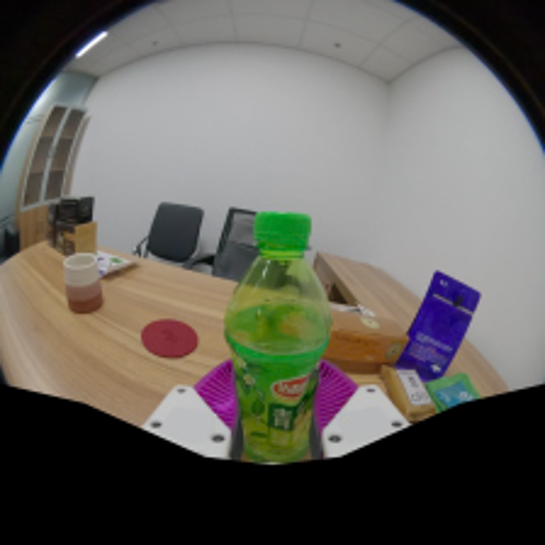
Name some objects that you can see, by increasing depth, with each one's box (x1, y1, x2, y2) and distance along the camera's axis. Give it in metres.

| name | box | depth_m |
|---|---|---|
| yellow snack packet | [382, 365, 436, 421] | 0.220 |
| red round coaster | [141, 319, 197, 358] | 0.272 |
| purple pouch | [397, 272, 479, 382] | 0.274 |
| brown wooden box | [324, 309, 409, 375] | 0.275 |
| black office chair | [185, 207, 258, 282] | 1.058 |
| black office chair | [134, 202, 204, 265] | 1.286 |

